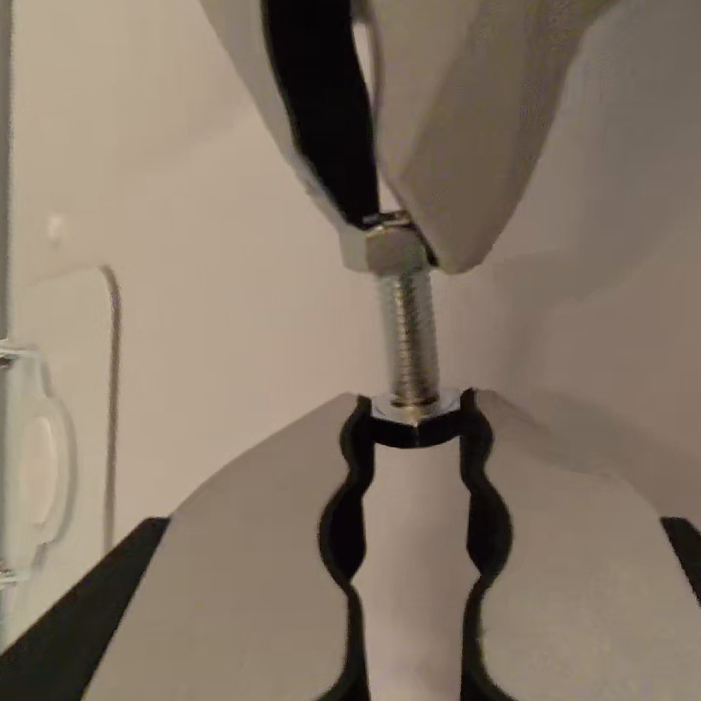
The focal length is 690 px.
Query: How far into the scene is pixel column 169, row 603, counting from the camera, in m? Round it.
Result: 0.08
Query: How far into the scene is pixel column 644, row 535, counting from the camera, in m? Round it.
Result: 0.09
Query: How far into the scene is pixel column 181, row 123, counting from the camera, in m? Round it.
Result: 0.33
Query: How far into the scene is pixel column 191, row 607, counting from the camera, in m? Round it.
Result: 0.08
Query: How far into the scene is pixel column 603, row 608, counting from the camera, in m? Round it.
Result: 0.08
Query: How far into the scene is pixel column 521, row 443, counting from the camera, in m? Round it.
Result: 0.11
